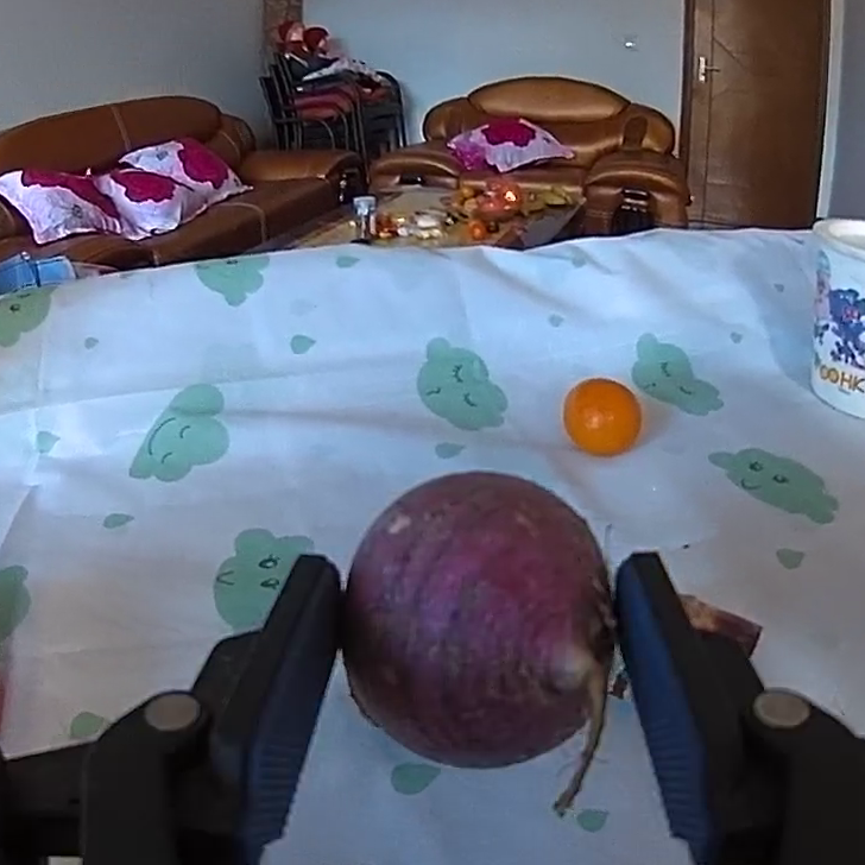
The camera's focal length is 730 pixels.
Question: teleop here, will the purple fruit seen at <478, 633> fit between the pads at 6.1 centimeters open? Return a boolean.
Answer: true

